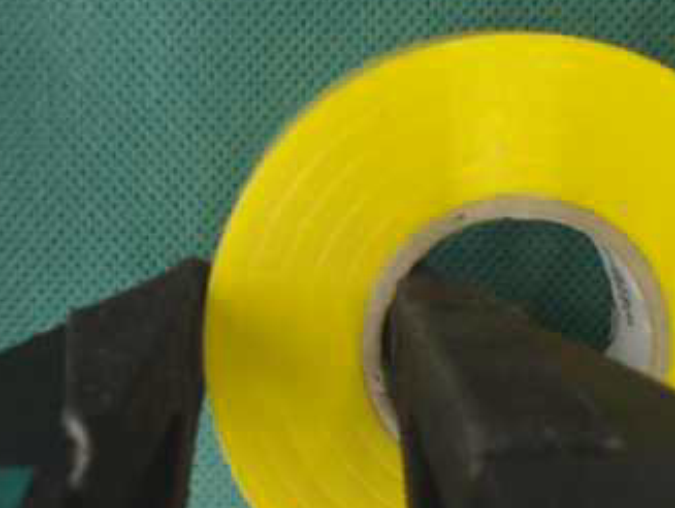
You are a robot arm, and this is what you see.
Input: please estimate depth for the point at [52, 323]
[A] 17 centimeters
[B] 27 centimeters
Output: A
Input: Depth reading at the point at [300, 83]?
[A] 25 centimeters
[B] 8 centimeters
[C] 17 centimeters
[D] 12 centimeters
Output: C
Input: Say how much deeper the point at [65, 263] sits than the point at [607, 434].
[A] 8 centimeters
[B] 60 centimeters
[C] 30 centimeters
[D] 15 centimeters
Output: A
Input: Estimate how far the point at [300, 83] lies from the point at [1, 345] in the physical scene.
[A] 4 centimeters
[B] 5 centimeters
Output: B
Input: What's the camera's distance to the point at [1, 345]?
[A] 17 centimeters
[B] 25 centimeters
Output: A
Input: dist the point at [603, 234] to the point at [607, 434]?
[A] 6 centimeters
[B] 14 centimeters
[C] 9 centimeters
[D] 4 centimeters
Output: A
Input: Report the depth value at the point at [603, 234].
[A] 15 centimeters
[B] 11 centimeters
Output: A
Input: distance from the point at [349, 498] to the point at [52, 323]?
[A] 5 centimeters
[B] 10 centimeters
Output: A
